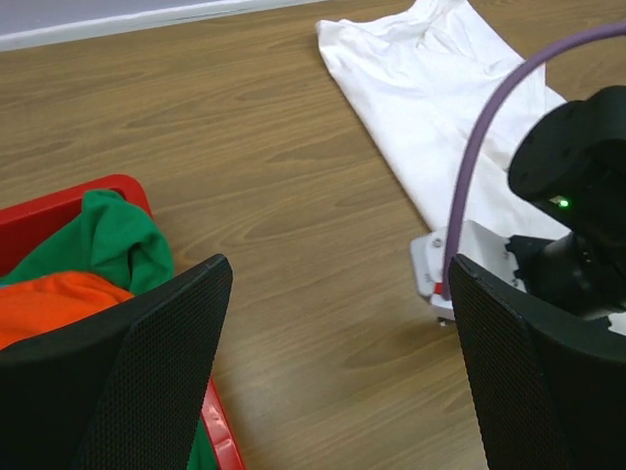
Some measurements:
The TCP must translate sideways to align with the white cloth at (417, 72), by 84 mm to the right.
